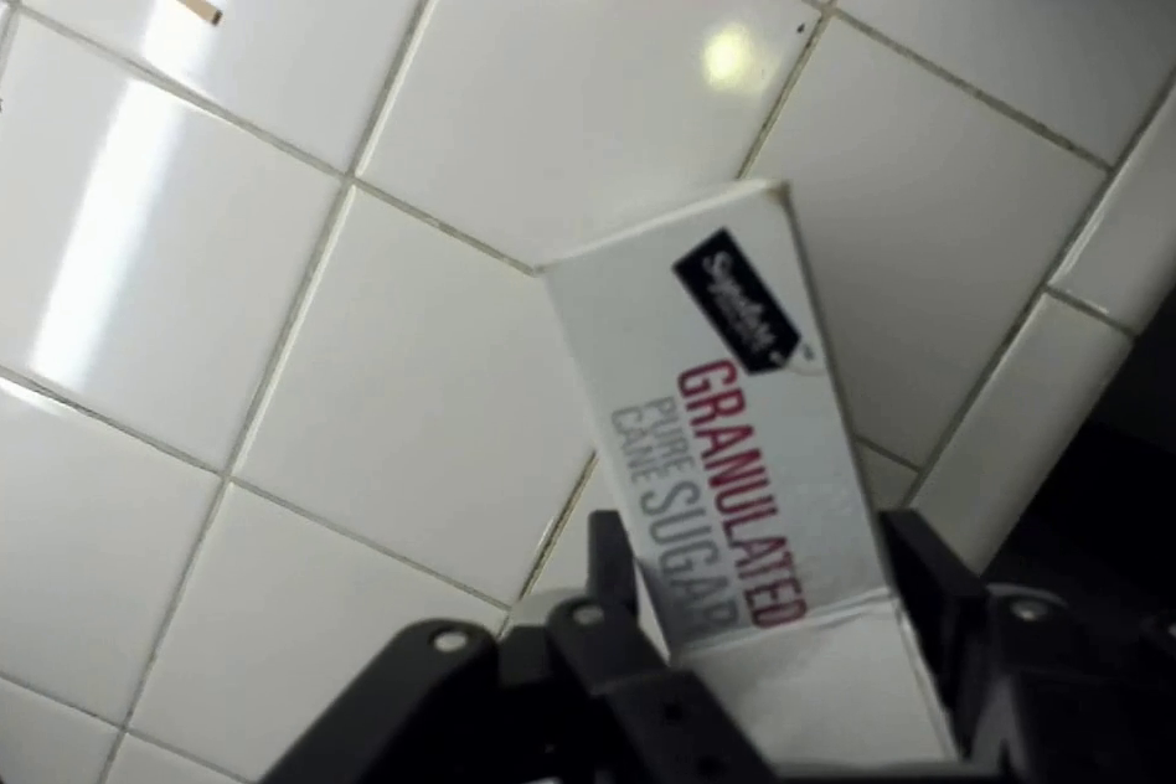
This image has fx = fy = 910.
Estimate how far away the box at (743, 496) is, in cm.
14.5
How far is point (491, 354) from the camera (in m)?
0.30
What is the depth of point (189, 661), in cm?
33.4
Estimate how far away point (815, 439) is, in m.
0.14
